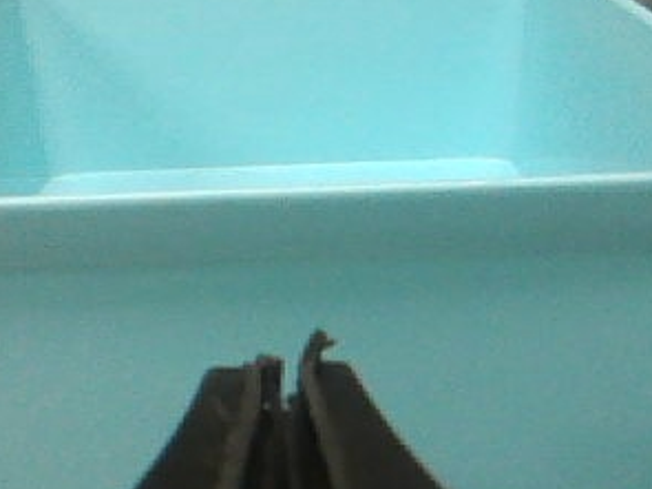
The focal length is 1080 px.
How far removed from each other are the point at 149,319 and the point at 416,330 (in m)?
0.050

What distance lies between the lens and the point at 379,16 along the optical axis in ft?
1.593

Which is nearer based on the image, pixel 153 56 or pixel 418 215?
pixel 418 215

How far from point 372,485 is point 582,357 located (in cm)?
12.5

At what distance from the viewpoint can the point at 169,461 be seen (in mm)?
96

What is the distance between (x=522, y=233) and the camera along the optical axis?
0.194 metres

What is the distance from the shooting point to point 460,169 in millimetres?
499

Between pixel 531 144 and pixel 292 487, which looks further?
pixel 531 144

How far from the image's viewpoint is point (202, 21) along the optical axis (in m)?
0.485

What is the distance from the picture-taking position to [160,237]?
193mm

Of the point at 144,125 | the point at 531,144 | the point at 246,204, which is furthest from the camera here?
the point at 144,125

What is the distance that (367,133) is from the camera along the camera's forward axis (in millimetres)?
506

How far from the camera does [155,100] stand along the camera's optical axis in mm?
499

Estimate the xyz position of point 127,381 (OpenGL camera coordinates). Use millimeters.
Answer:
(-38, -26, -209)

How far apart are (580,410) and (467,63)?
0.303 m

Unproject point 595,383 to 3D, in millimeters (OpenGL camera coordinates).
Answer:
(51, -26, -211)

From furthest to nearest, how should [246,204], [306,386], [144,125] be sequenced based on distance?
[144,125], [246,204], [306,386]

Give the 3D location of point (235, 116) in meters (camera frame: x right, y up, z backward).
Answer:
(-0.042, 0.060, -0.502)

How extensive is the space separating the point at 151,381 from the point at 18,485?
38mm

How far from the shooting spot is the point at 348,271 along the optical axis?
0.197m

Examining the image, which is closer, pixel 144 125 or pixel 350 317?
pixel 350 317

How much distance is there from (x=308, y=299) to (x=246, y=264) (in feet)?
0.044

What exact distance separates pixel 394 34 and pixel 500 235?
0.309 metres
